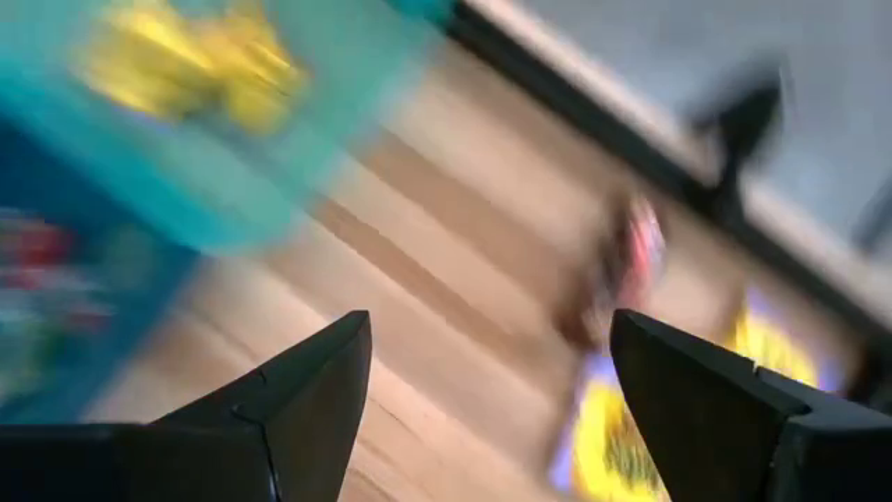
As a diptych made by cutting this image in two, which panel shows the part of the teal bin at (218, 183), left or right?
A) left
B) right
A) left
For the quickest grab of the teal bin at (218, 183), should the gripper parked at the right or left edge of the picture be used?
A) left
B) right
A) left
